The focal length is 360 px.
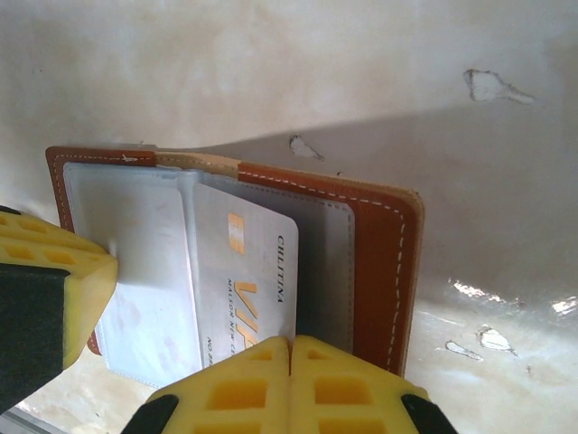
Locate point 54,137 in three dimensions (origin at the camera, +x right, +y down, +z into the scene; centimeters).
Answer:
(-10.1, -3.6, 15.1)

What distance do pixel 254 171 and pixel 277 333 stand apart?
0.05 m

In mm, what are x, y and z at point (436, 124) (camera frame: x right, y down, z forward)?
(39, -26, 95)

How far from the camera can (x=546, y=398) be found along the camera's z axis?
0.345 feet

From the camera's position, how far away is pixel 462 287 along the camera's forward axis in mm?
105

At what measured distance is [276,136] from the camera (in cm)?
11.3

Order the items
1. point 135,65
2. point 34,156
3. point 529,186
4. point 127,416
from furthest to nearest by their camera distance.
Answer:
point 127,416 > point 34,156 > point 135,65 > point 529,186

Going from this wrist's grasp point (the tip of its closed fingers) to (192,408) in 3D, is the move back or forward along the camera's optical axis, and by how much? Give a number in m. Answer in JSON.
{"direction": "back", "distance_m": 0.034}

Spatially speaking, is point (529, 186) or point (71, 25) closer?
point (529, 186)

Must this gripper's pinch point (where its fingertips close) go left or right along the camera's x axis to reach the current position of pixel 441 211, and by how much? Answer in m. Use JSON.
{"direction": "right", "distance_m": 0.043}

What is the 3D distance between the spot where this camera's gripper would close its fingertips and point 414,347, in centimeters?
4.8

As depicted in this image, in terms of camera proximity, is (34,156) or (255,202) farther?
(34,156)

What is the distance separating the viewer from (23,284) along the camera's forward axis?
95mm

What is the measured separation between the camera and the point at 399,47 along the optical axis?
9.2cm

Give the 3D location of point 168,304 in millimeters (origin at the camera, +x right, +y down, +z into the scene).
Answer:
(-47, 33, 139)

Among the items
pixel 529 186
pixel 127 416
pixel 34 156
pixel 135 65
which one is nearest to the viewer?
pixel 529 186

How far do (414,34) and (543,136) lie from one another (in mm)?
41

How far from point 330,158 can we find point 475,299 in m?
0.06

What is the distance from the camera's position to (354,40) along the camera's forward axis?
0.314ft

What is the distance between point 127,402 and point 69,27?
0.18m

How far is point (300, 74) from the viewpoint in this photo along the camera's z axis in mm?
104

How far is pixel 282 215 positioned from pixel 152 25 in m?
0.08

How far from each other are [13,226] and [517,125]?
159 mm

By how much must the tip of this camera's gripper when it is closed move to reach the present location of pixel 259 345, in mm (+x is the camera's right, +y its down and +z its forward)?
(-8, -6, -9)

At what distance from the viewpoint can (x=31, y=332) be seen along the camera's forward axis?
0.332ft

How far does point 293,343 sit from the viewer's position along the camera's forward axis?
0.284ft

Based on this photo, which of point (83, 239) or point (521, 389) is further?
point (83, 239)
